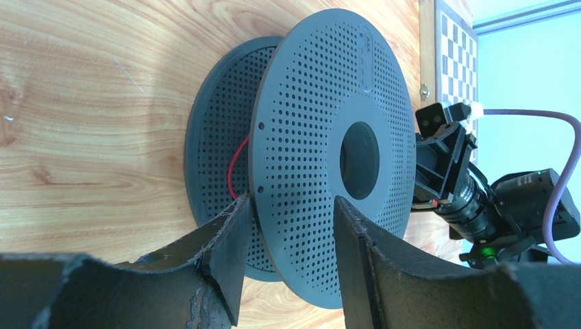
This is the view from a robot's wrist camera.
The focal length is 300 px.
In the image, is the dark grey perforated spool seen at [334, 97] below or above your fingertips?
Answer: above
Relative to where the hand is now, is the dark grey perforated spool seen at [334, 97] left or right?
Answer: right
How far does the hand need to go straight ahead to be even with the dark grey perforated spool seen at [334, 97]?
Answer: 0.061 metres
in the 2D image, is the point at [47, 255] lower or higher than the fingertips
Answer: lower
